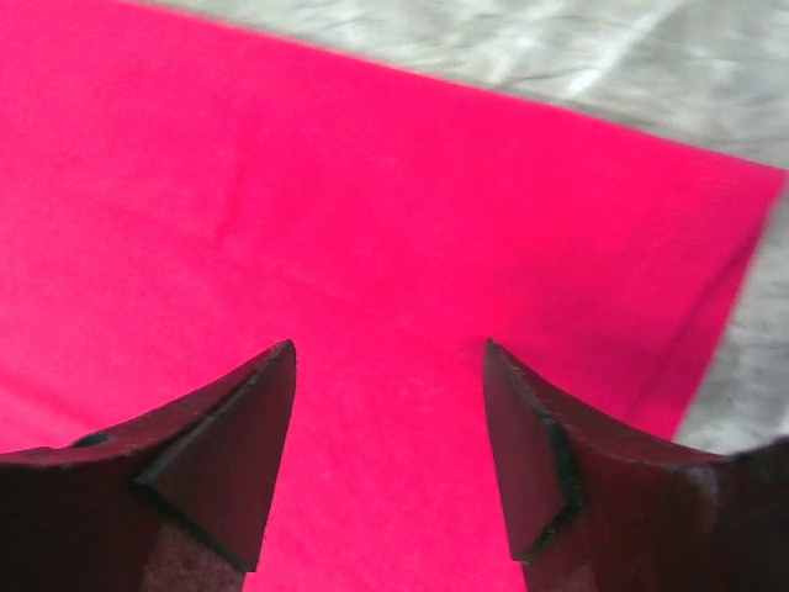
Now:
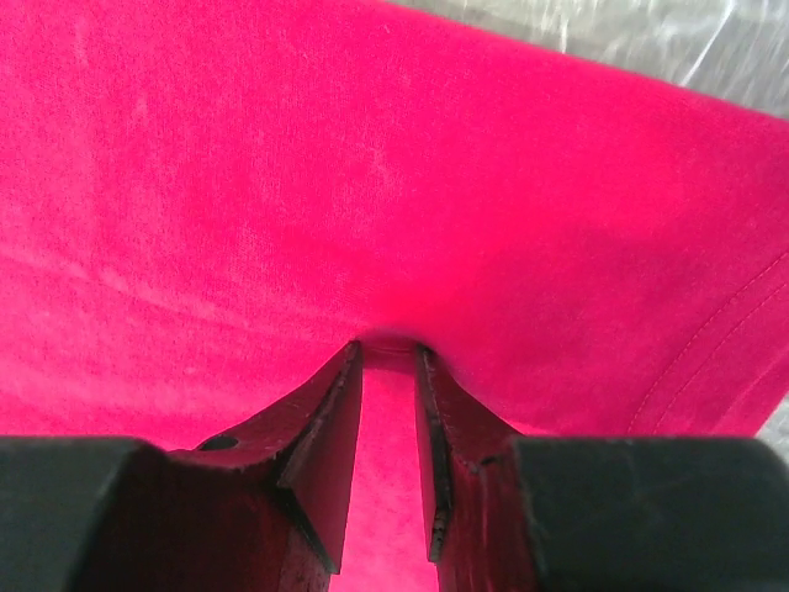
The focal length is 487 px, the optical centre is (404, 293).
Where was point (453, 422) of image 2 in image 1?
on the gripper
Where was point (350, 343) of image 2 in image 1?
moved
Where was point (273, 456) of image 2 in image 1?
on the gripper
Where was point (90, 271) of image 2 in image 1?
out of view
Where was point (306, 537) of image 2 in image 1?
on the gripper
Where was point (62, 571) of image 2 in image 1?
on the gripper
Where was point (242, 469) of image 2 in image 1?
on the gripper
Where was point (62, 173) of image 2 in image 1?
out of view
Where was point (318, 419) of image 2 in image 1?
on the gripper
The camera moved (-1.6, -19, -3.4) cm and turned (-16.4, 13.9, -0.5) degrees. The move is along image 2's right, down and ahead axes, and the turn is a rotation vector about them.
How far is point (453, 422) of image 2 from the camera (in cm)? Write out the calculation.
Same point in image 1: it moves with the camera, so can't triangulate
Depth by eye: about 8.6 cm
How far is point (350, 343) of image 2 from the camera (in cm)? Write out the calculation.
Same point in image 1: it moved, so can't triangulate
Depth by eye: about 14.3 cm
